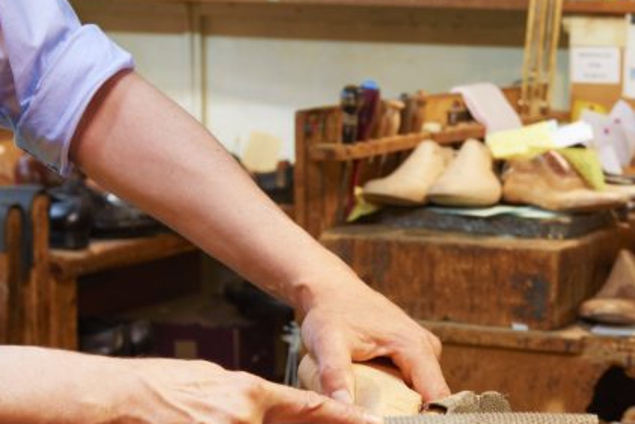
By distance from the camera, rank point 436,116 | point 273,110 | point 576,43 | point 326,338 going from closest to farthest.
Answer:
point 326,338, point 436,116, point 576,43, point 273,110

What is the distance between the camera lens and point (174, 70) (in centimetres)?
645

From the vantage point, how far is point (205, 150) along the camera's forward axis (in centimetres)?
174

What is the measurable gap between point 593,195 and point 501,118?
2.59 ft

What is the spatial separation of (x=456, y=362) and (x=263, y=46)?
314 cm

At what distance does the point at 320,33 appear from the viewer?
615 cm

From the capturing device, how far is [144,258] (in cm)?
422

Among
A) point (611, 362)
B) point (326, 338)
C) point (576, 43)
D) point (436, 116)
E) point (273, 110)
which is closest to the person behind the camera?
point (326, 338)

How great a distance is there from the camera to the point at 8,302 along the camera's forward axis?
3.73 meters

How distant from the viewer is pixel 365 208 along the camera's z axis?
3588 mm

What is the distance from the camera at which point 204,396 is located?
4.18 ft

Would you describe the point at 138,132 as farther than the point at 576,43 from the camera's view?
No

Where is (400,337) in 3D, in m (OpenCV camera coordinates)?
(0.08, 0.13, 1.59)

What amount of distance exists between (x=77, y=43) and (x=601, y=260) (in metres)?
1.99

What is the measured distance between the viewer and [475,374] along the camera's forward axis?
10.9 ft

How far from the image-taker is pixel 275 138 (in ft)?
18.4

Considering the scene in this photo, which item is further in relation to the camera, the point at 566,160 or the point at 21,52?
the point at 566,160

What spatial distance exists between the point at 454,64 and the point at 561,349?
2768 mm

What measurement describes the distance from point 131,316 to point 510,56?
5.61 feet

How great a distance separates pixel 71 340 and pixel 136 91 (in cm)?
222

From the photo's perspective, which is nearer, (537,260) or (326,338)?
(326,338)

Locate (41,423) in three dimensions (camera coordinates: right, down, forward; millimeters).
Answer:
(-212, 163, 1241)

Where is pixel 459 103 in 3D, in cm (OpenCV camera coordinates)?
(38, -29, 425)
